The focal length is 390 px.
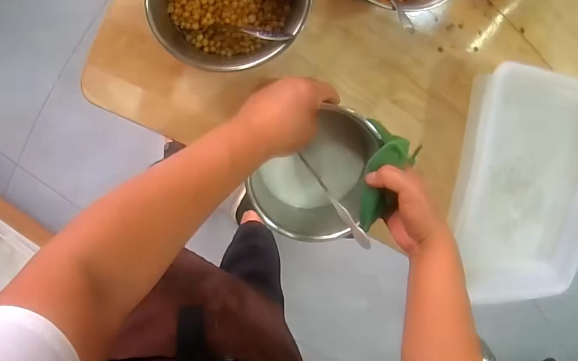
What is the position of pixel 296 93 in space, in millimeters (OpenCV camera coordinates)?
(7, -83, 361)

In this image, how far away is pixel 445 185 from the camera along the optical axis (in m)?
0.549

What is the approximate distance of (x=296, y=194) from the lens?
0.501 m

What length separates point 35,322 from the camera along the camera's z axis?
15.4cm

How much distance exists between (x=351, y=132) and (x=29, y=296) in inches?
15.94

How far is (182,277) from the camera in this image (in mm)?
537

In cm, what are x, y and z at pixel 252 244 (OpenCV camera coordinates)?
(-8.2, 14.3, 85.3)

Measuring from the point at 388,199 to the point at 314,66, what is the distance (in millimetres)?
189

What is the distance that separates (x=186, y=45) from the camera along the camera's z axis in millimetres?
423

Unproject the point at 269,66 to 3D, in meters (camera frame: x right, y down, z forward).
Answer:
(-0.024, -0.142, 0.464)

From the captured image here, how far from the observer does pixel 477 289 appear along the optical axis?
0.553 m

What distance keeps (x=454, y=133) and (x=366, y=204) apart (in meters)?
0.215

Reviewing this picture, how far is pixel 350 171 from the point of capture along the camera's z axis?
0.498m

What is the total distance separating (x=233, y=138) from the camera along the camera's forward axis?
1.071ft

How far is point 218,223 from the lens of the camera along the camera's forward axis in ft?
3.031
